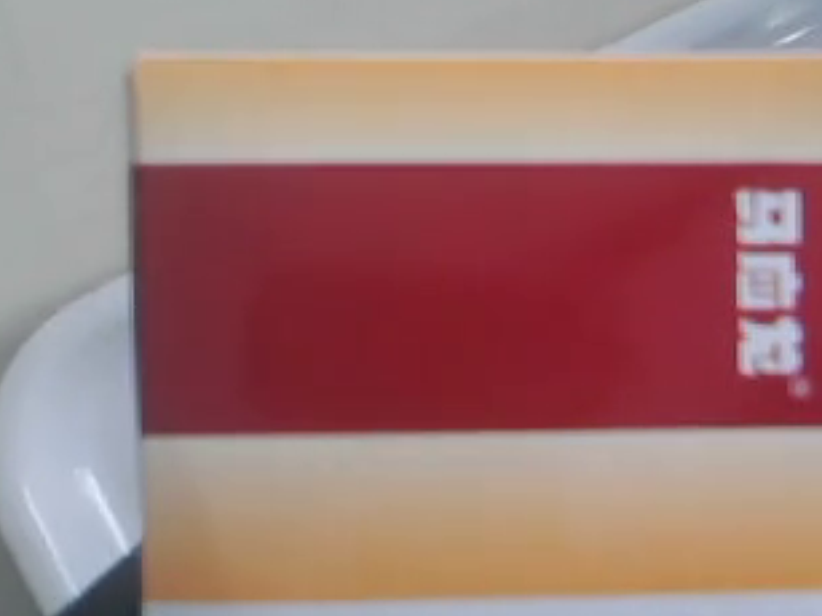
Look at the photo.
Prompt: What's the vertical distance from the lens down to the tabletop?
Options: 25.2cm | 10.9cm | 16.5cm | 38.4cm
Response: 25.2cm

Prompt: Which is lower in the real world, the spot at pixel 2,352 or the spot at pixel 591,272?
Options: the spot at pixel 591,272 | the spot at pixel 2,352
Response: the spot at pixel 2,352

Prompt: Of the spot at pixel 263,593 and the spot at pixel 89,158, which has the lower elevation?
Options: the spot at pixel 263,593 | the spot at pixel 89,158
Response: the spot at pixel 89,158

